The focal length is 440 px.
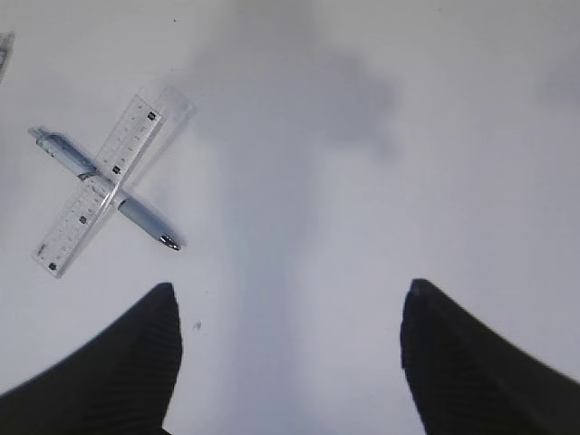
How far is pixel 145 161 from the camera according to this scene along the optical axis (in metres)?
0.343

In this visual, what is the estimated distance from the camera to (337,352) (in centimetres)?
33.1

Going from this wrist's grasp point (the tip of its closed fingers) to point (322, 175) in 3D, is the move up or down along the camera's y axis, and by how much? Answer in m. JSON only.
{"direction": "up", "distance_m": 0.044}

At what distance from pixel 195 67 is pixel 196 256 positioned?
5.62 inches

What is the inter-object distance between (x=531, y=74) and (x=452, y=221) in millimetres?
112

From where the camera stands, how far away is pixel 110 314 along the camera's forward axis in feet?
1.158

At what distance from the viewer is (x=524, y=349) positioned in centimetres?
31.5

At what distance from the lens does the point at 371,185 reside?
322 mm

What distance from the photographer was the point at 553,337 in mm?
311

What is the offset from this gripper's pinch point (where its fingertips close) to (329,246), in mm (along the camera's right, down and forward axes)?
(29, 8, 207)

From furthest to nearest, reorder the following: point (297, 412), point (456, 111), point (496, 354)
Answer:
point (297, 412), point (456, 111), point (496, 354)

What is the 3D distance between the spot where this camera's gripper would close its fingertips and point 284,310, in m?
0.221

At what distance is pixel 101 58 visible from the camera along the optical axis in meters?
0.344

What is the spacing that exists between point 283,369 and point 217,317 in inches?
2.48

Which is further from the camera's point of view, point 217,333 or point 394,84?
point 217,333

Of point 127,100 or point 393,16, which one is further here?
point 127,100

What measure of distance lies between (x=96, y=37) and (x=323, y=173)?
20.4cm

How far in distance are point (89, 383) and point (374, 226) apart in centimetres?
26.7

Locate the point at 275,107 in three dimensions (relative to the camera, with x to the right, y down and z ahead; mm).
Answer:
(-12, -69, 328)

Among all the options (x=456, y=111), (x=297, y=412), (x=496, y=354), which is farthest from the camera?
(x=297, y=412)

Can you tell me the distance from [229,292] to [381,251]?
0.388ft

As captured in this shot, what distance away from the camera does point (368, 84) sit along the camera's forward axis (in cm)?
31.8

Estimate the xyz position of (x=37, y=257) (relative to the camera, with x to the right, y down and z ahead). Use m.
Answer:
(-0.203, 0.046, 0.359)

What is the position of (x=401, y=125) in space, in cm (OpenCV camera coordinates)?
(7.8, -5.3, 31.7)

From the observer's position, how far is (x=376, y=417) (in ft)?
1.083

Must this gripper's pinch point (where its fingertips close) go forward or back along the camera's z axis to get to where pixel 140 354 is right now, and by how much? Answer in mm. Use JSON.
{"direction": "back", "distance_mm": 30}

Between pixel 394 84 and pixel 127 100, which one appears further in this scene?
pixel 127 100
